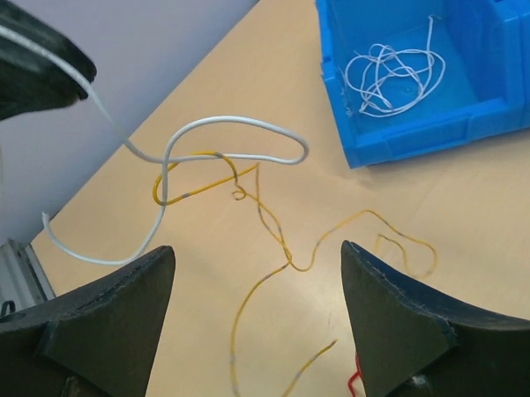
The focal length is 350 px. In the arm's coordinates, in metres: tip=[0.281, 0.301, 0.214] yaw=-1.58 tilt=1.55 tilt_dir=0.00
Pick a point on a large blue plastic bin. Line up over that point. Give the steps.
Large blue plastic bin: pixel (493, 90)
Where the gripper would land: (358, 360)
Error right in the picture ≈ 0.170 m
Error up in the picture ≈ 0.196 m
Picture right, in the arm's axes = (cos(yaw), sin(yaw)) = (cos(-1.58), sin(-1.58)) = (-0.009, -1.000)
Picture up, in the arm's axes = (-sin(yaw), cos(yaw)) = (1.000, -0.009)
Move = error right × picture right + error up × picture up = 0.170 × (-0.009, -1.000) + 0.196 × (1.000, -0.009) = (0.194, -0.172) m
Goal = tip + move = (0.281, 0.301) + (0.194, -0.172) = (0.475, 0.129) m
Distance to move = √(0.194² + (-0.172)²) = 0.259 m
Already lined up (within 0.02 m)? 0.259 ≥ 0.02, so no
